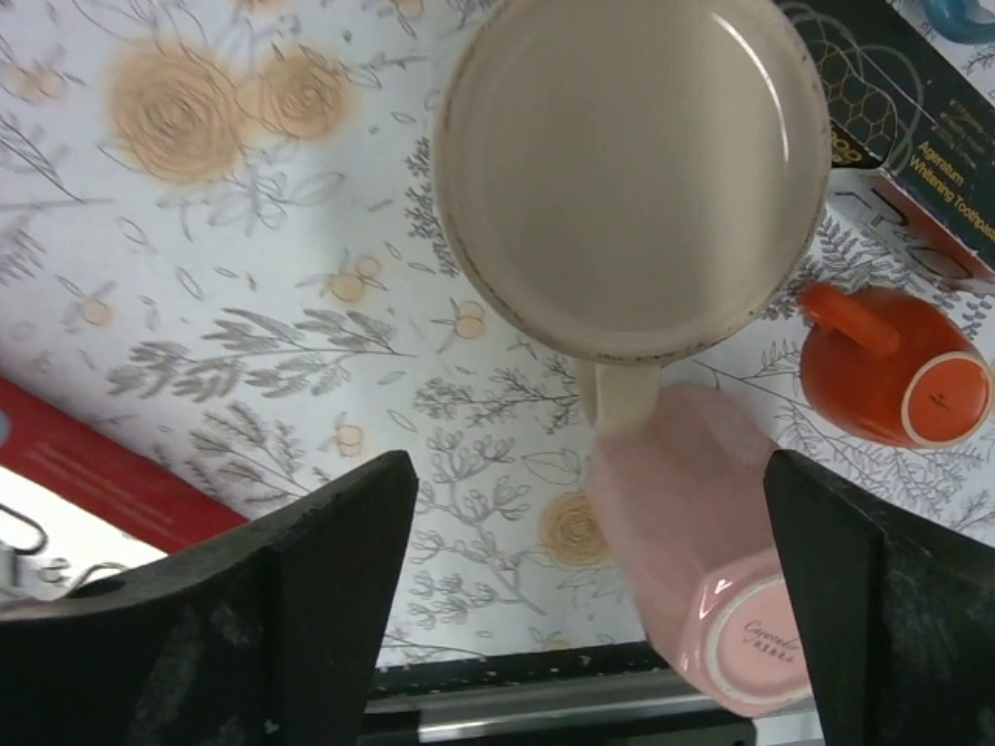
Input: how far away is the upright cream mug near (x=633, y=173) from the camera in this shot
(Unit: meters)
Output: The upright cream mug near (x=633, y=173) sits about 0.121 m away.
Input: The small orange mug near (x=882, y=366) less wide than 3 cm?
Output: No
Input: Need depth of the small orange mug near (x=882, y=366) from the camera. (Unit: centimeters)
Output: 25.2 cm from the camera.
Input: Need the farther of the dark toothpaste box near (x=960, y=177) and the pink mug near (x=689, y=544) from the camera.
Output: The dark toothpaste box sits farther back.
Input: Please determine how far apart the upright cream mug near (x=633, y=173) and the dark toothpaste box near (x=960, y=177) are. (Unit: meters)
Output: Around 0.159 m, point to point.
